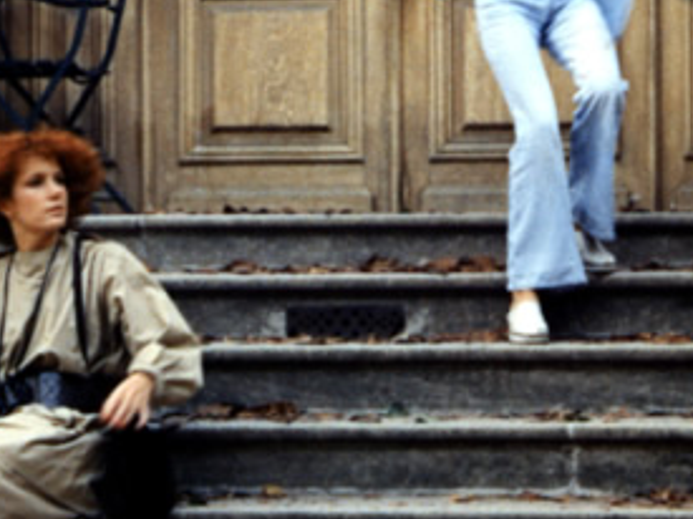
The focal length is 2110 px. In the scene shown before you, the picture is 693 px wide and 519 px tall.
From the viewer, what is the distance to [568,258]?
19.8 ft

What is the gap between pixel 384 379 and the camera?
19.5 ft

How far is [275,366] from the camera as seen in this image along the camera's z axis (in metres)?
6.01

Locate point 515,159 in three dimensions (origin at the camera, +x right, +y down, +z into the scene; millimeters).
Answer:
(483, -285, 6039)

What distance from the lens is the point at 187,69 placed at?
8082 mm

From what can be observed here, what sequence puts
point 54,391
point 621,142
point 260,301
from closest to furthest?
point 54,391 → point 260,301 → point 621,142

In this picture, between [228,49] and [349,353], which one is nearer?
[349,353]

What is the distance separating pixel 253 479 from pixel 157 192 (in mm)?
2640

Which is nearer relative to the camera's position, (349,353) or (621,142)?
(349,353)

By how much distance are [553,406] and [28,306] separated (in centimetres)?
151

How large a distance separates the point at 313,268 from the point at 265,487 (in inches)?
44.3

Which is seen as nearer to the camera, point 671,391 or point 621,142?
point 671,391

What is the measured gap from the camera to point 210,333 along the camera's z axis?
20.8 ft

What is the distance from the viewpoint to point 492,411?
5.90 meters

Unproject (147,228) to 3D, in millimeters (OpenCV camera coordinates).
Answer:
(-626, -99, 6634)

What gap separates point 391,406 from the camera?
19.5 feet

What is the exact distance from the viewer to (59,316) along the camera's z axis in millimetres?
5272

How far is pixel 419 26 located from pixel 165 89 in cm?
101

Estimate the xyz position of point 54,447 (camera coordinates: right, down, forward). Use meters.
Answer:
(-0.70, 0.45, 5.08)

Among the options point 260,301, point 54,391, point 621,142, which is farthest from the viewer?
point 621,142

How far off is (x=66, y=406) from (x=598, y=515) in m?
1.33

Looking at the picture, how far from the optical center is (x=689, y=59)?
311 inches

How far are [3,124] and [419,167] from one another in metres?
1.58
